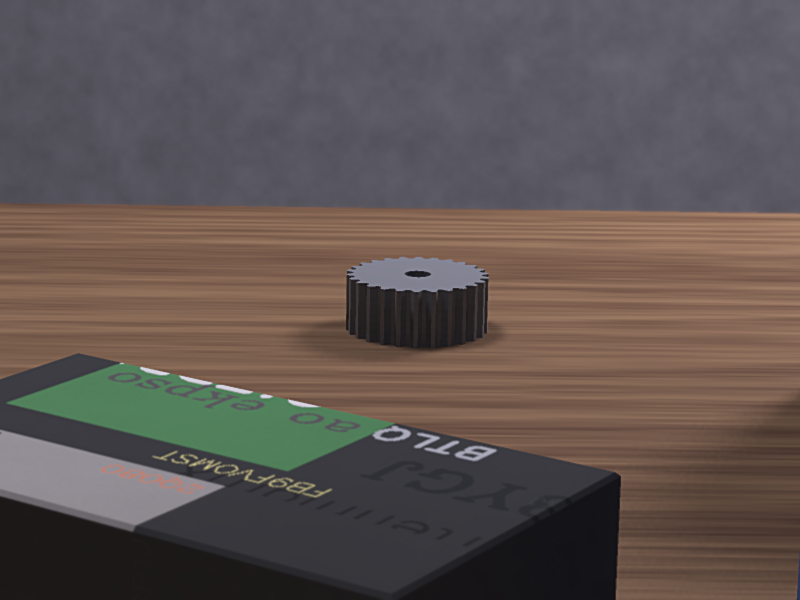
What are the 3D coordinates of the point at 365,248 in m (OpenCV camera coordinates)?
(-0.013, -0.019, 0.872)

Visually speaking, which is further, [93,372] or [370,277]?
[370,277]

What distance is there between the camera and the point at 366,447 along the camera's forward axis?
1.327 feet

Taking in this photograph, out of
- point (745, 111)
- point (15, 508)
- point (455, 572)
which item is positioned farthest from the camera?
point (745, 111)

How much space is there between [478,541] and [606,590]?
0.044m

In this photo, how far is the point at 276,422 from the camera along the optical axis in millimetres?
417

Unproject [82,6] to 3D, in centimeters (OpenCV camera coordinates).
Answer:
(-50.2, -46.4, 374.3)

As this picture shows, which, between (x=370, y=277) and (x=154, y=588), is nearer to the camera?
(x=154, y=588)

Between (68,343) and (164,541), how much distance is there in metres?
0.387

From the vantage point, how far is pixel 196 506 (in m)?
0.375

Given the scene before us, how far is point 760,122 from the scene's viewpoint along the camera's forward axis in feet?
11.426

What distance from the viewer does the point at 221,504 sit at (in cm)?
37.6

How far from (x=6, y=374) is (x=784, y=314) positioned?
0.855 ft

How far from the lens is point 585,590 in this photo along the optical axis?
39.0 centimetres

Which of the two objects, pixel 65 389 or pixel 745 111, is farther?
pixel 745 111

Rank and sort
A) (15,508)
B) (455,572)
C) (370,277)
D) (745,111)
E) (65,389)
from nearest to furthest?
(455,572), (15,508), (65,389), (370,277), (745,111)

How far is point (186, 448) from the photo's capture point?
0.402 meters

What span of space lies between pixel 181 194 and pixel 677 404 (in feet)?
10.230

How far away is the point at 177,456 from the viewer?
39.8 cm

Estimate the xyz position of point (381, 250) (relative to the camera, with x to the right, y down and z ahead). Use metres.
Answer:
(-0.007, -0.018, 0.869)

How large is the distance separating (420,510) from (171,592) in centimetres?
4.2

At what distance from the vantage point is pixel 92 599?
1.225ft

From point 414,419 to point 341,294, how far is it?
5.53 inches
